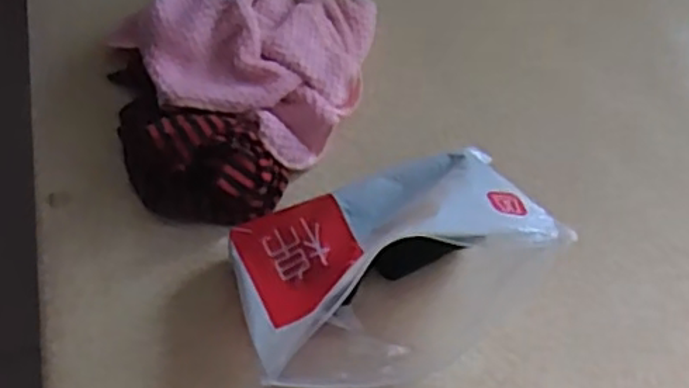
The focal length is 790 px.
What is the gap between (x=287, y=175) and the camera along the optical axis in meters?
0.675

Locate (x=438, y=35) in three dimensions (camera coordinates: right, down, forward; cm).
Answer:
(9.2, -15.6, 77.9)

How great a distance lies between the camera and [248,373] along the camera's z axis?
0.588m

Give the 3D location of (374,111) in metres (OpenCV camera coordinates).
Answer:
(0.028, -0.076, 0.731)

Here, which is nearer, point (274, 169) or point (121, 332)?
point (121, 332)

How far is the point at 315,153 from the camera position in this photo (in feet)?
2.266

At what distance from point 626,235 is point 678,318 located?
7.8 centimetres

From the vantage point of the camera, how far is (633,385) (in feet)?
1.986

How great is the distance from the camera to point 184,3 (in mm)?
687

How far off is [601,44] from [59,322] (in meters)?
0.557

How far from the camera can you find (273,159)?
2.172 feet

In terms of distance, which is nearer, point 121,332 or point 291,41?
point 121,332

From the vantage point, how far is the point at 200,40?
2.222 feet

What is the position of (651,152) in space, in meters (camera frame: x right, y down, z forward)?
(0.271, -0.037, 0.706)

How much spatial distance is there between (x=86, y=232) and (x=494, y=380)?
0.348 meters

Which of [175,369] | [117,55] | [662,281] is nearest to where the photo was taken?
[175,369]

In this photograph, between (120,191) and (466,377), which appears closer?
(466,377)

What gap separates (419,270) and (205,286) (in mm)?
171

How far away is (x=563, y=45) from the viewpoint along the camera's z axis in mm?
771

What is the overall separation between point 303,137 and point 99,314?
0.745 ft

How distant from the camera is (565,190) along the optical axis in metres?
0.685

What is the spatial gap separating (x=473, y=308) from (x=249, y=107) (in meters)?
0.251

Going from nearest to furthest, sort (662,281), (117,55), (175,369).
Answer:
1. (175,369)
2. (662,281)
3. (117,55)
